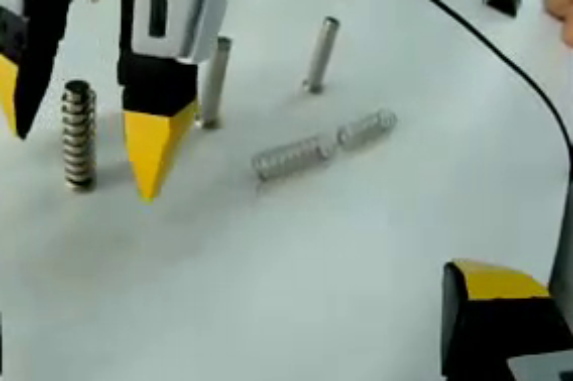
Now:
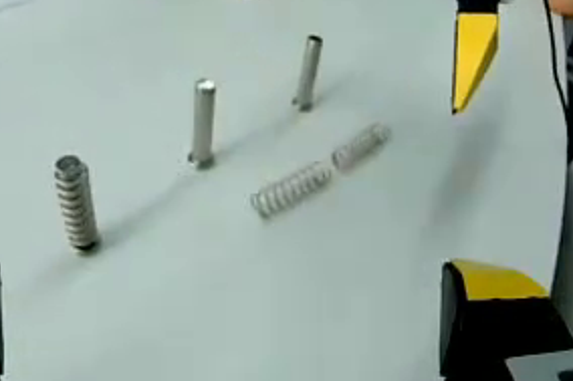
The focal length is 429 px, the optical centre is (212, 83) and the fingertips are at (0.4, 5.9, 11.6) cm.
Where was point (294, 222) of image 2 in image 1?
[294, 191]
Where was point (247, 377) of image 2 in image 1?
[232, 337]
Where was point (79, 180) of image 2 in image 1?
[87, 105]
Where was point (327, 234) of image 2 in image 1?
[326, 206]
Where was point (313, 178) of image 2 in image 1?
[317, 150]
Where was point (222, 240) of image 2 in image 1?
[222, 199]
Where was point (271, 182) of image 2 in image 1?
[274, 147]
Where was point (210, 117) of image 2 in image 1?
[221, 79]
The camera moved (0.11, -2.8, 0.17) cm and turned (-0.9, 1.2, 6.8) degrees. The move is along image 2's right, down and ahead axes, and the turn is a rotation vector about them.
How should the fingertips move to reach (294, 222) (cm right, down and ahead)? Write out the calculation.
In image 1: (294, 191)
Lens distortion: too large to triangulate
Depth ≈ 22.5 cm
Right of the camera ≈ 4.5 cm
Down from the camera ≈ 7.7 cm
Offset = (right, down, depth) - fingertips = (4.5, 7.7, 22.5) - (0.4, 5.9, 11.6) = (4.1, 1.8, 10.9) cm
Between the fingers? no
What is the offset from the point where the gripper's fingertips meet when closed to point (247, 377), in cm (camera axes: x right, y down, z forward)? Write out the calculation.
In image 1: (232, 337)
Lens distortion: too large to triangulate
Depth ≈ 14.7 cm
Right of the camera ≈ 1.4 cm
Down from the camera ≈ 12.3 cm
Offset = (right, down, depth) - fingertips = (1.4, 12.3, 14.7) - (0.4, 5.9, 11.6) = (1.0, 6.4, 3.1) cm
Between the fingers? no
